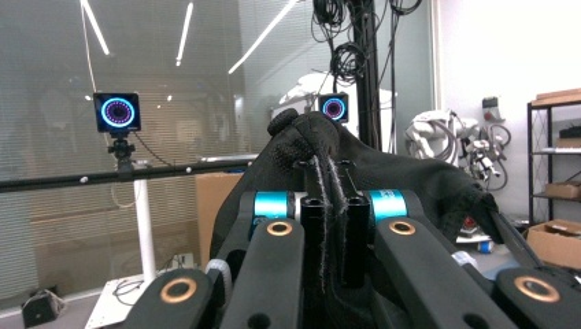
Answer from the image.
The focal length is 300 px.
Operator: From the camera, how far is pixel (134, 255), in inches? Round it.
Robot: around 97 in
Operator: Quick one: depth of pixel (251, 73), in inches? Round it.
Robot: around 103 in
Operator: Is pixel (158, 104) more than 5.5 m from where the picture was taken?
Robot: no
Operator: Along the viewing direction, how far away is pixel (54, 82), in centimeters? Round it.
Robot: around 204 cm
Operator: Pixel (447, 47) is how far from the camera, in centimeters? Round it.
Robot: around 354 cm
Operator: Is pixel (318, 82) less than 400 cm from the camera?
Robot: yes
